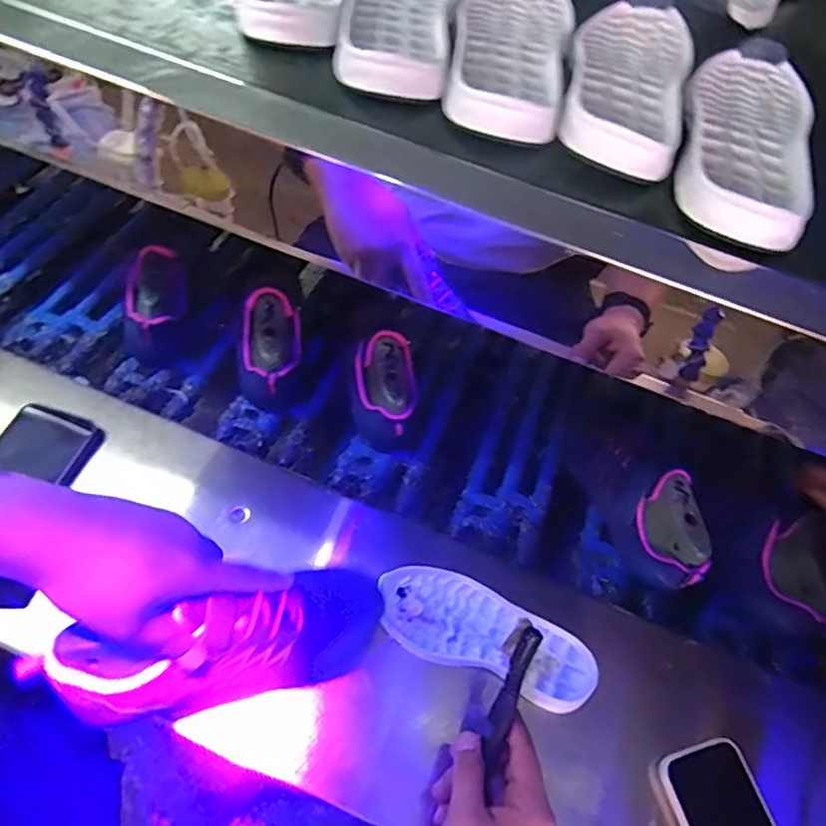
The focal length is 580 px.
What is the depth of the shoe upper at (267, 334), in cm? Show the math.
Edges: (271, 285), (271, 397)
True span ≈ 12.1 cm
Span in pixels = 397 - 285 = 112 px
Depth = focal length · true span / span in pixels = 580 · 12.1 / 112 = 62.7 cm
